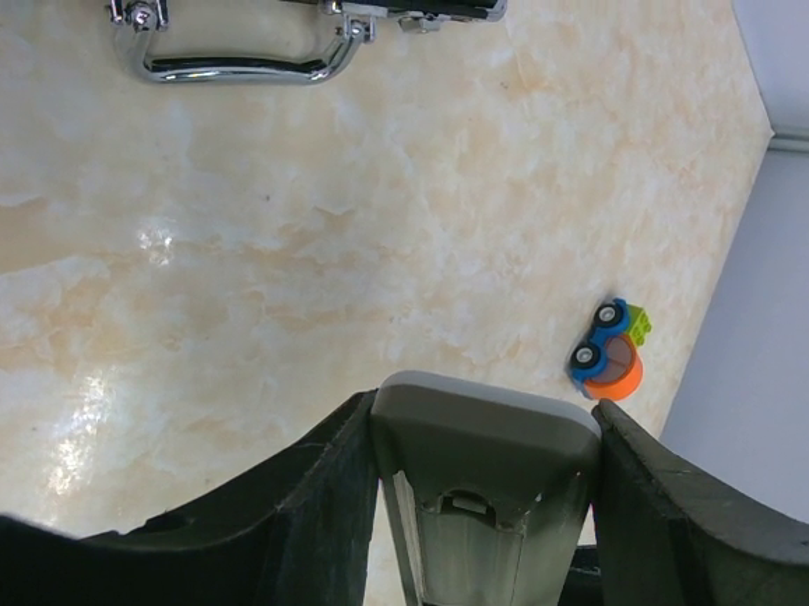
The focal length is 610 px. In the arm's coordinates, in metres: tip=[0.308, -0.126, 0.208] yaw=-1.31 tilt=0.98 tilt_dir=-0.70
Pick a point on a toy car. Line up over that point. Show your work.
Toy car: at (605, 369)
Where the gripper would land: (142, 276)
Error right in the picture ≈ 0.373 m
Error up in the picture ≈ -0.165 m
Picture right, in the arm's axes = (cos(yaw), sin(yaw)) = (cos(-1.31), sin(-1.31)) = (0.258, -0.966)
Picture up, in the arm's axes = (-sin(yaw), cos(yaw)) = (0.966, 0.258)
Move = error right * picture right + error up * picture up = 0.373 * (0.258, -0.966) + (-0.165) * (0.966, 0.258) = (-0.063, -0.403) m
New position = tip + move = (0.308, -0.126) + (-0.063, -0.403) = (0.245, -0.529) m
Length of the move = sqrt((-0.063)^2 + (-0.403)^2) = 0.408 m
Already lined up (within 0.02 m)? 0.408 >= 0.02, so no
